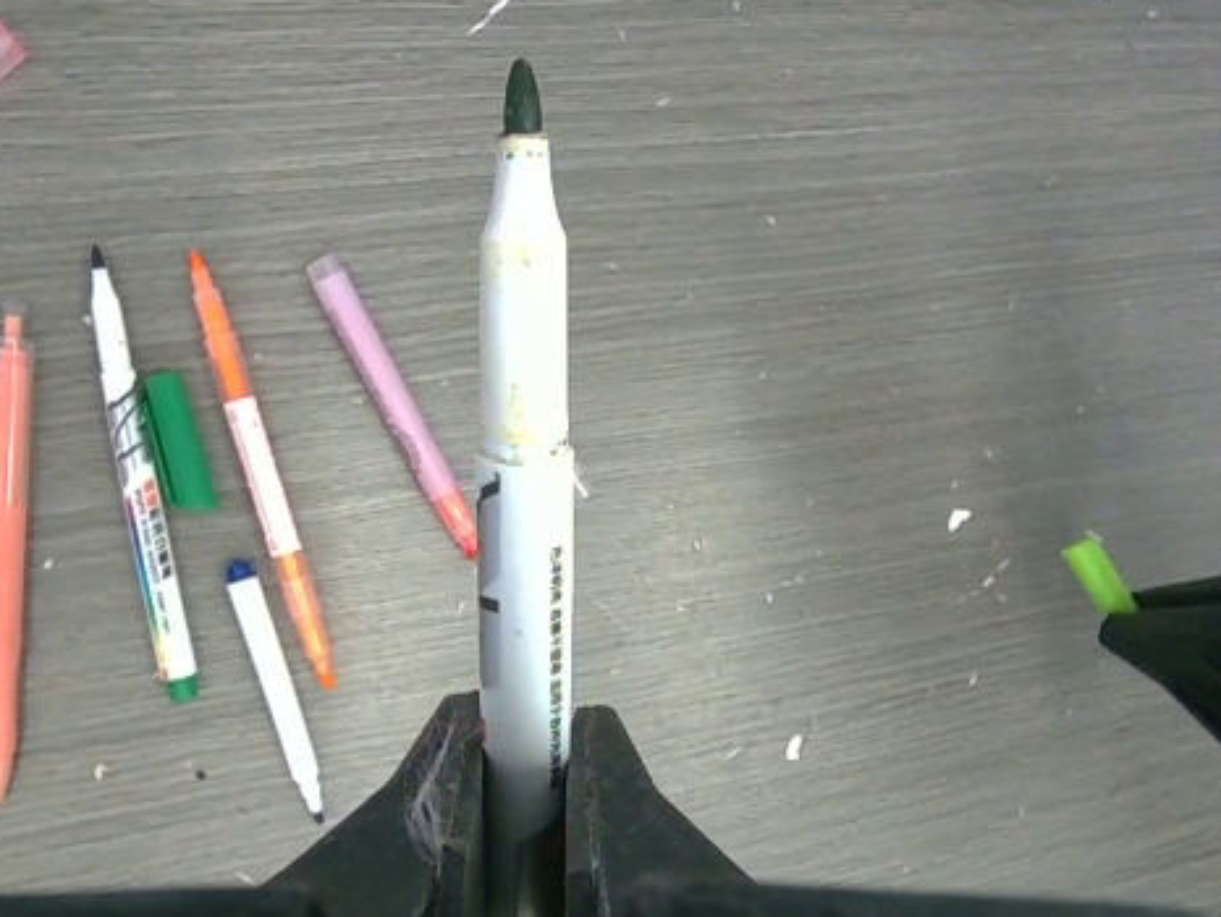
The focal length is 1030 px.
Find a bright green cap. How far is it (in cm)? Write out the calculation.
Location: (1088, 559)
Endpoints: (1078, 542), (1122, 610)
Size in the image = sqrt((1122 - 1078)^2 + (610 - 542)^2) = 81 px
True size: about 2.9 cm
Depth = focal length * true size / size in the image = 1030 * 2.9 / 81 = 36.9 cm
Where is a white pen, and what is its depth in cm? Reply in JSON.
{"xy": [522, 475], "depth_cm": 9.9}
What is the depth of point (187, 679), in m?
0.310
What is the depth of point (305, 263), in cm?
31.4
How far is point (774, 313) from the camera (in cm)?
35.6
